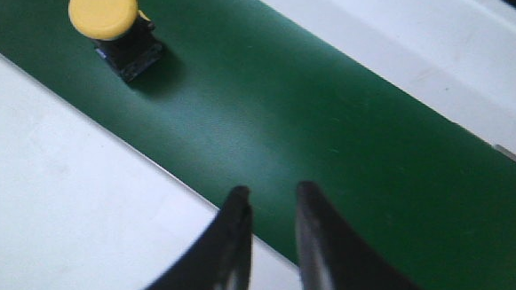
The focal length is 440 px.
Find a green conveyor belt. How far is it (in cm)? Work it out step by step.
Pixel: (250, 103)
Endpoints: (208, 198), (311, 34)
Size in pixels = √((311 - 208)² + (198 - 34)²) = 194 px
Physical size ≈ 14.1 cm
Depth = focal length · physical size / size in pixels = 440 · 14.1 / 194 = 32.0 cm
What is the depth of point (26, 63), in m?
0.315
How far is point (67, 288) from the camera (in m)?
0.336
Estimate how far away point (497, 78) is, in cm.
40.7
